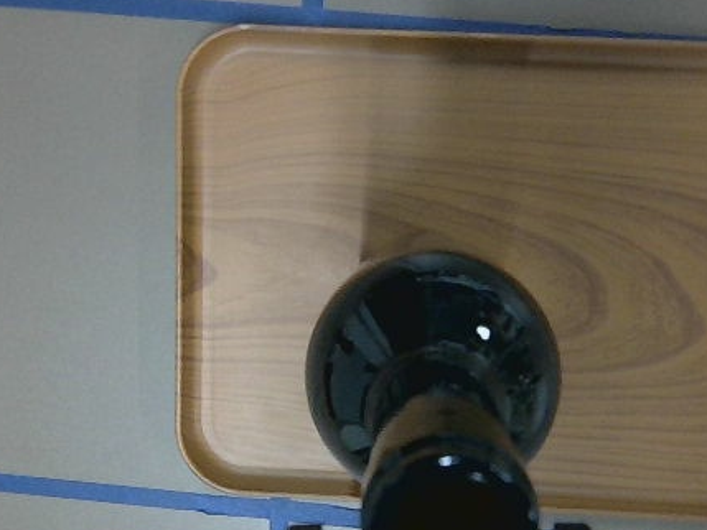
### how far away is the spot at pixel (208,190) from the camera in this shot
367 mm

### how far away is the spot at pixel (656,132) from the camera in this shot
349 mm

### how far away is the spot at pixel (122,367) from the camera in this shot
384 mm

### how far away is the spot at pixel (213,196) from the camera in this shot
367 mm

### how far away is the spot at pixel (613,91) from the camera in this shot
349 mm

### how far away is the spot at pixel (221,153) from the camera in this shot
365 mm

